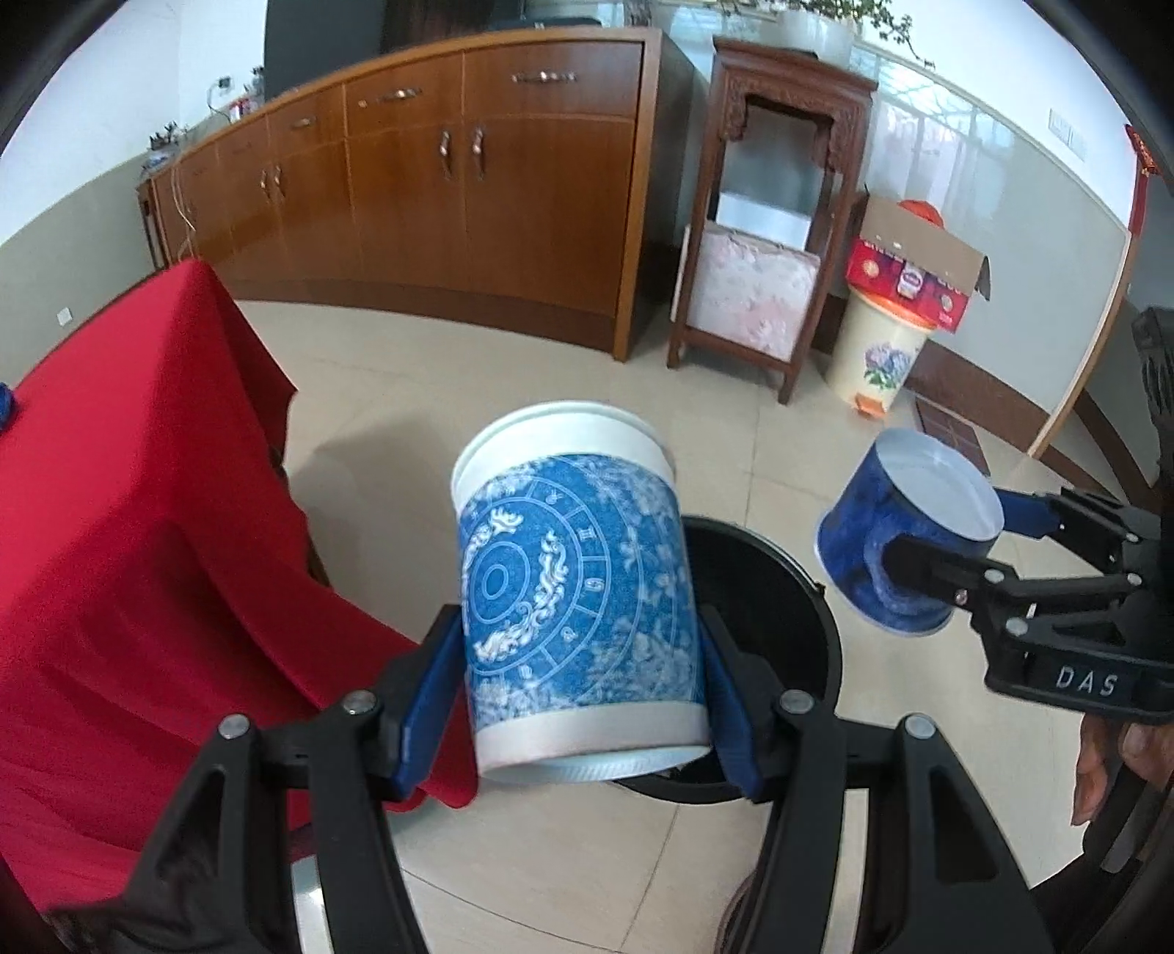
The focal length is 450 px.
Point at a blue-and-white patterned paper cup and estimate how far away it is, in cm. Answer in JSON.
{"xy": [573, 588], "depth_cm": 8.4}
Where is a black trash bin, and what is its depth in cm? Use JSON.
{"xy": [771, 588], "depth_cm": 38.0}
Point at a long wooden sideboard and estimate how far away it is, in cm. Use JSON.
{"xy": [478, 183], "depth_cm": 79.2}
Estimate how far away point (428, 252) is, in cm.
96.6
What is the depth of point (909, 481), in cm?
13.4
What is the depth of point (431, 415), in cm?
84.6
